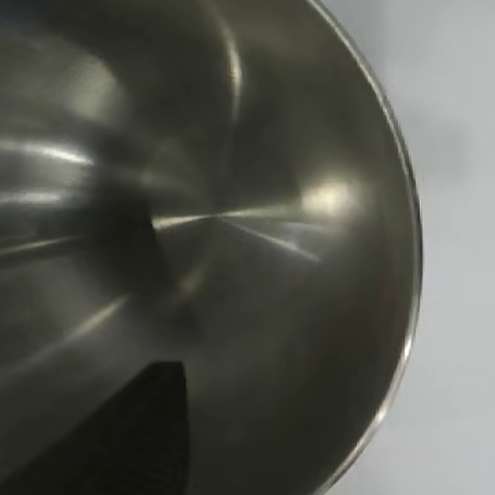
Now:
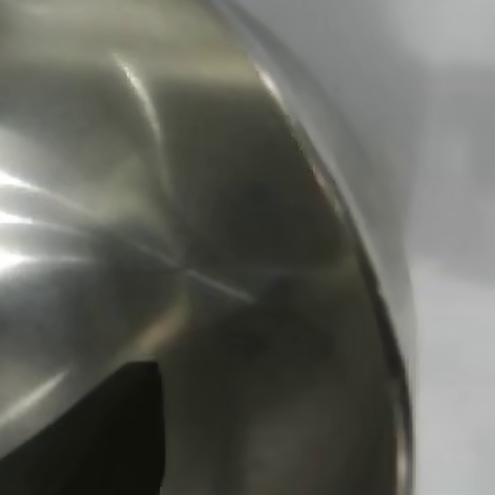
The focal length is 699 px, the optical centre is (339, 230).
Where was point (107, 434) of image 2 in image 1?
on the gripper
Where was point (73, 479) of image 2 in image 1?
on the gripper
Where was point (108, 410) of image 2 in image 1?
on the gripper
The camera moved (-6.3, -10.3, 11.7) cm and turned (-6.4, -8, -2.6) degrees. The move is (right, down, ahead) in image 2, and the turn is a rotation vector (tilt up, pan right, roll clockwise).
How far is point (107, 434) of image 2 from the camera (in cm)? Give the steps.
Same point in image 1: it moves with the camera, so can't triangulate
Depth by eye ~ 9.6 cm
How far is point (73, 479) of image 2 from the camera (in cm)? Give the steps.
Same point in image 1: it moves with the camera, so can't triangulate
Depth by eye ~ 8.5 cm
